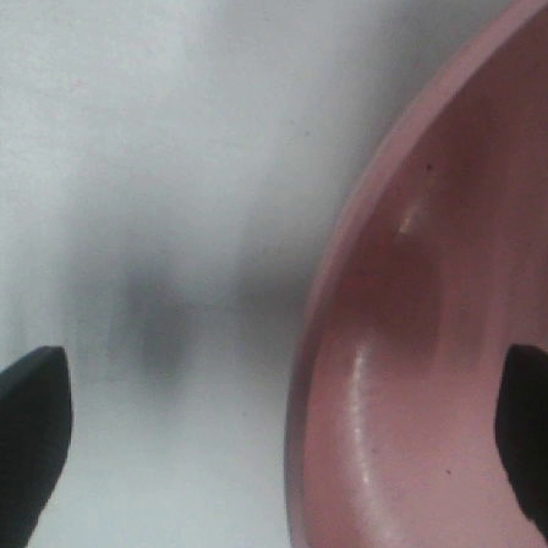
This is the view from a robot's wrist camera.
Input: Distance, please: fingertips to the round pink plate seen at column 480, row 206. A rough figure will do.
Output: around 5 cm
